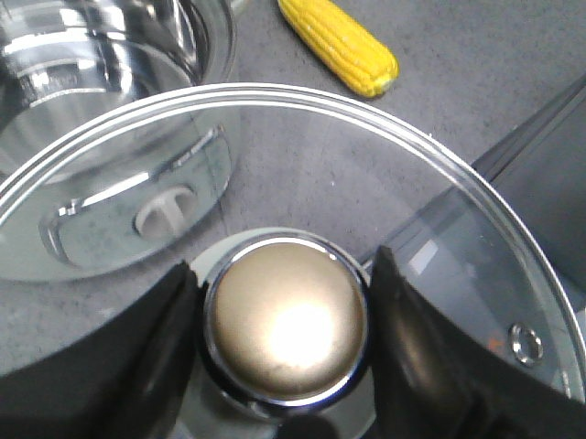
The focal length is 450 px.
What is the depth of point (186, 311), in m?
0.100
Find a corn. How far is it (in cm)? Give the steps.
Pixel: (352, 54)
Endpoints: (320, 57), (355, 22)
Apparent size = sqrt((355 - 320)^2 + (57 - 22)^2) = 49 px
Actual size ≈ 4.7 cm
Distance from the camera = focal length * actual size / apparent size = 450 * 4.7 / 49 = 43.2 cm
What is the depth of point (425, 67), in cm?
49.2
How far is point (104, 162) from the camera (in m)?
0.215
